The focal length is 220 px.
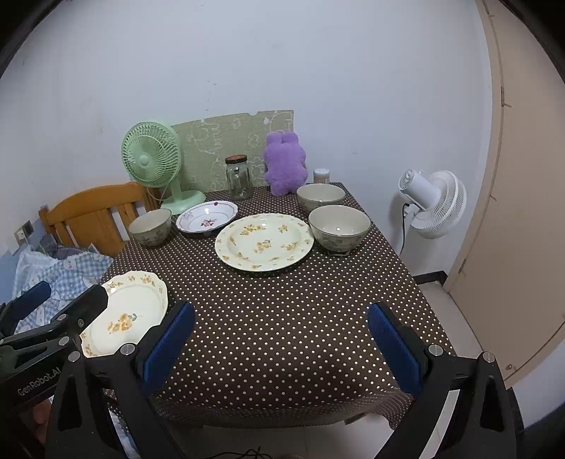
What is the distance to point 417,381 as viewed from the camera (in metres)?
0.06

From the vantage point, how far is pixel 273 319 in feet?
1.06

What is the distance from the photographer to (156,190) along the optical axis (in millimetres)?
757

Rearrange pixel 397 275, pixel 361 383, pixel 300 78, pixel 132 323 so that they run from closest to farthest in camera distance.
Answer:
pixel 361 383, pixel 132 323, pixel 397 275, pixel 300 78

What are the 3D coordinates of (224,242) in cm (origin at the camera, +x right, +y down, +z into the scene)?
(-11.7, 0.1, 44.5)

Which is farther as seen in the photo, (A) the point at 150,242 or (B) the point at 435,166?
(B) the point at 435,166

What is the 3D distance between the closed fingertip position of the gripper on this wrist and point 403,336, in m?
0.07

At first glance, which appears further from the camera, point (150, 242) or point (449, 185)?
point (449, 185)

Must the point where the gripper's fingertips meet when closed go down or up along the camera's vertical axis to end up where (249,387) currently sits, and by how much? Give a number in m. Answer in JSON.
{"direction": "down", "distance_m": 0.149}

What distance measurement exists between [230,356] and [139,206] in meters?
0.82

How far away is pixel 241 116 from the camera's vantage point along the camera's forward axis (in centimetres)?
65.4

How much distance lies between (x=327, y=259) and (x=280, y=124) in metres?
0.52

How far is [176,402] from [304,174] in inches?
26.76

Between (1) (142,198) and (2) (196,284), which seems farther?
(1) (142,198)

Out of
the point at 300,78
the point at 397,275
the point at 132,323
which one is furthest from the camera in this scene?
the point at 300,78

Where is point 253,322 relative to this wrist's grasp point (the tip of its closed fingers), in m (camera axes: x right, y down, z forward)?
(-0.043, 0.088, 0.190)

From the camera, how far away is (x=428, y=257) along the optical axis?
3.614 feet

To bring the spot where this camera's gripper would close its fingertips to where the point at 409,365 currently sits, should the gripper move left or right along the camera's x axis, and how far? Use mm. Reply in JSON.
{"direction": "right", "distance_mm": 49}

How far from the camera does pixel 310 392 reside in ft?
0.74

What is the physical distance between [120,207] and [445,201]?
4.244 feet

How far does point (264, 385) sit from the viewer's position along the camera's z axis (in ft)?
0.77

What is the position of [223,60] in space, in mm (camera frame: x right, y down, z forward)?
(-192, -613, 525)

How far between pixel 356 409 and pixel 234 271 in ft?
1.11

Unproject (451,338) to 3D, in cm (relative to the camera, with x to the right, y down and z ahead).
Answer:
(96.5, 54.6, 85.6)

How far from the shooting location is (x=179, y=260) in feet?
1.49

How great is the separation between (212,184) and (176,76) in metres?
0.45

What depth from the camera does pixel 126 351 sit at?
2.43 inches
